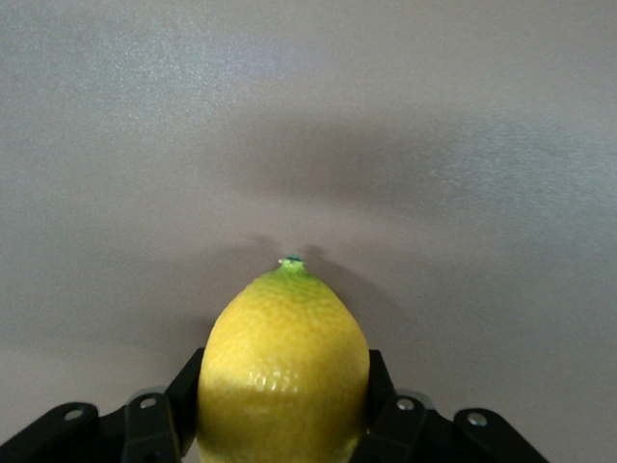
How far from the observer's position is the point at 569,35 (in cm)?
13.9

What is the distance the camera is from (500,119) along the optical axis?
0.15 m

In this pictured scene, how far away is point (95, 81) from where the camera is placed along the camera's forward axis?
141mm

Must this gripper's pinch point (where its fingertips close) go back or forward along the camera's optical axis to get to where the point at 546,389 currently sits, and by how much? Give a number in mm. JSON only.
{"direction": "forward", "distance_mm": 20}

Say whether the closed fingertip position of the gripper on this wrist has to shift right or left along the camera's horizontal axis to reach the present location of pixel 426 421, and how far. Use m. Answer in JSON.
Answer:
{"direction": "right", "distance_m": 0.043}

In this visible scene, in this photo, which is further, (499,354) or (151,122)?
(499,354)

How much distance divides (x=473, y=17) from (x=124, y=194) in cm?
15.2

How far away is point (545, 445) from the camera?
195 mm

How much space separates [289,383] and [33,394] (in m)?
0.15

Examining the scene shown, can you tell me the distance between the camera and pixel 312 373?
0.11 m

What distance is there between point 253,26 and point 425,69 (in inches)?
2.62

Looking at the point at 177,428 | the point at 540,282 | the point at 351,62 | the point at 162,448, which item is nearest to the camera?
the point at 162,448

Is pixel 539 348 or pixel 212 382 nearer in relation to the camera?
pixel 212 382

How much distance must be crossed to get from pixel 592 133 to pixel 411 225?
0.08 metres

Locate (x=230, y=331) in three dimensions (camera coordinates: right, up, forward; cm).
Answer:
(-2.7, -3.2, 12.5)

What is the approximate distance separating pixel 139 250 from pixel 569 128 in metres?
0.18

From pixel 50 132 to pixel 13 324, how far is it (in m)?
0.09

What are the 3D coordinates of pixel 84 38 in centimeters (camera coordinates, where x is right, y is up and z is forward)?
(-8.4, 7.3, 13.7)

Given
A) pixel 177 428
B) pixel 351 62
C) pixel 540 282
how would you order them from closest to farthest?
pixel 177 428
pixel 351 62
pixel 540 282

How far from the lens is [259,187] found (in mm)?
154

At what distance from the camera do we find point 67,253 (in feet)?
0.53

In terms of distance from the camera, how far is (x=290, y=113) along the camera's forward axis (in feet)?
0.48

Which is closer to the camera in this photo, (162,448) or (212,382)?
(162,448)

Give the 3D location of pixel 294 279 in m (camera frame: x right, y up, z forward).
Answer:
(-0.006, -0.016, 0.141)

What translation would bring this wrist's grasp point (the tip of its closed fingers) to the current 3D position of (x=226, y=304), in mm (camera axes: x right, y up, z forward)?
(-28, 31, 4)

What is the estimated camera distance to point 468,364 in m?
0.18

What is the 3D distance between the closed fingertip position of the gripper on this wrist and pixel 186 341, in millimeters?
51
